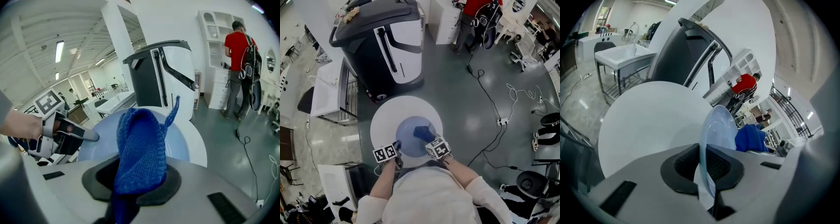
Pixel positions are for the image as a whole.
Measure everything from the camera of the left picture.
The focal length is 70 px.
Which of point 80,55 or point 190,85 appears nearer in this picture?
point 190,85

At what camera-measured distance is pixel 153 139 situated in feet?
0.221

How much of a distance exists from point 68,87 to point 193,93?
21.786 feet

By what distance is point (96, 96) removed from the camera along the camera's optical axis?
3.095 m

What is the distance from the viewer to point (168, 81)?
0.623 meters

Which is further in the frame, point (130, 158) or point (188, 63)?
point (188, 63)

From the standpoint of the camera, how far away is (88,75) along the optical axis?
4.571 metres

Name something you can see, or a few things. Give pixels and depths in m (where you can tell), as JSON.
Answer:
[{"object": "cloth", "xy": [142, 148], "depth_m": 0.064}, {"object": "plate", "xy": [181, 142]}]

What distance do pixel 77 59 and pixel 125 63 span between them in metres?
3.836

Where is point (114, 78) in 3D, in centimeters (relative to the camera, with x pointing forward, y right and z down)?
(498.8, -183.5, -255.1)

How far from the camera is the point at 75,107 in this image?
2084mm

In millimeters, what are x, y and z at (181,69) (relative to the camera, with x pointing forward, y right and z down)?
(548, 369, -364)

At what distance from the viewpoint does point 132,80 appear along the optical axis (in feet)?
2.749

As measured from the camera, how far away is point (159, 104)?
793mm

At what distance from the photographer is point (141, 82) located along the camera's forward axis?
0.749 m

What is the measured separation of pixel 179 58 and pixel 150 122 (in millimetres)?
709

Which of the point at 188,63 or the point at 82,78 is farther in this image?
the point at 82,78

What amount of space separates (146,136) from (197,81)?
1.420 m
